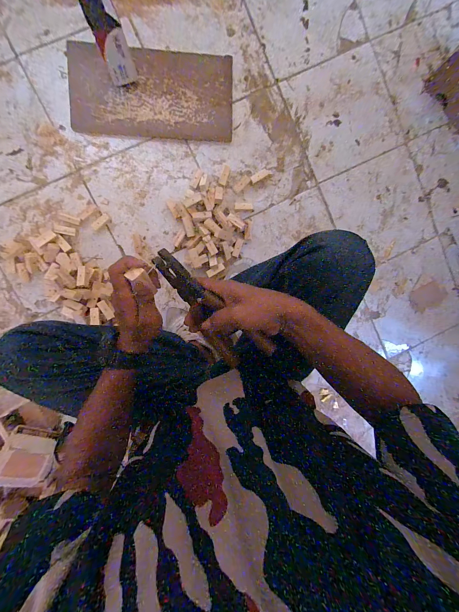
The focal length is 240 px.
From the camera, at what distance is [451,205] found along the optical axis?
28.21 inches

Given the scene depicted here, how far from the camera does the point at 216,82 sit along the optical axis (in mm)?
630

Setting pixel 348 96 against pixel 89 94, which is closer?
pixel 89 94

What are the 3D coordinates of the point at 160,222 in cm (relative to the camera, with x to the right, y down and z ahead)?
(-19.4, -23.6, 67.4)

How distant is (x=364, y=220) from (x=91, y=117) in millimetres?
805

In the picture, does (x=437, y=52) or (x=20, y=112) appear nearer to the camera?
(x=20, y=112)

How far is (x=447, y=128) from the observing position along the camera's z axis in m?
0.706

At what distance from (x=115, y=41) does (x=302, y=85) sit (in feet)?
1.565

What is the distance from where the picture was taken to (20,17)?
593 mm

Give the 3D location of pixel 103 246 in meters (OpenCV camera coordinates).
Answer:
(-0.346, -0.163, 0.657)

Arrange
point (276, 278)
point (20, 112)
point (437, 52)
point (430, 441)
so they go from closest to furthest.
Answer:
point (430, 441) < point (276, 278) < point (20, 112) < point (437, 52)

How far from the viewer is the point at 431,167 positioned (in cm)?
70.7

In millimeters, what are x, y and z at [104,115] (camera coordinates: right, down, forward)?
(-323, -491, 618)

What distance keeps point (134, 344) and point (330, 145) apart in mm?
753

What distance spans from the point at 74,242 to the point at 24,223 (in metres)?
0.137

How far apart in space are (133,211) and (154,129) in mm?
219

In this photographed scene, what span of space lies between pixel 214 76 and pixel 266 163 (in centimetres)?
25.0

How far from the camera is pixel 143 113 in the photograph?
627 millimetres

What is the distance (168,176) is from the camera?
0.661 metres

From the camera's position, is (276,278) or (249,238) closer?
(276,278)

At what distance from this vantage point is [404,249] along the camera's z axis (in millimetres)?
739

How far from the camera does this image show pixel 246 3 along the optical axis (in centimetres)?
62.3

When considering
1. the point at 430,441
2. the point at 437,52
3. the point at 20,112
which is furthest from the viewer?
the point at 437,52
